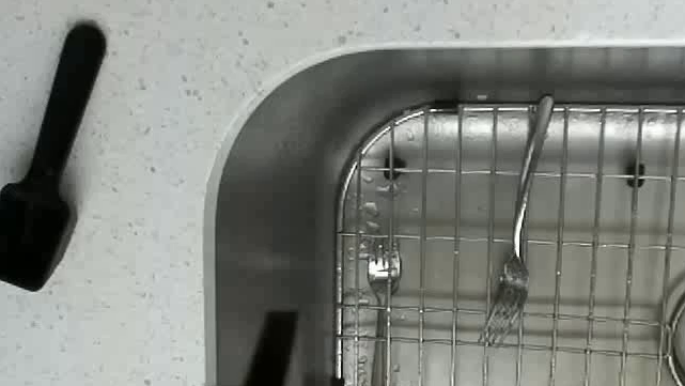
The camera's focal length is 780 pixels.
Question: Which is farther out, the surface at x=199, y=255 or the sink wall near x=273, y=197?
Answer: the sink wall near x=273, y=197

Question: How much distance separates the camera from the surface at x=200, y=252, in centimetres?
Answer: ~44.6cm

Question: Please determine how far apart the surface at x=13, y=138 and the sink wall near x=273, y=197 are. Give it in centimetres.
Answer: ~16.1cm

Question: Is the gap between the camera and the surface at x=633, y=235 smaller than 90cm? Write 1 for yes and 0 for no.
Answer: 1

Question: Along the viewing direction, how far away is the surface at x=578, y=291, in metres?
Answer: ~0.612m

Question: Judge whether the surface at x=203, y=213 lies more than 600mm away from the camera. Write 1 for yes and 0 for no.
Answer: 0

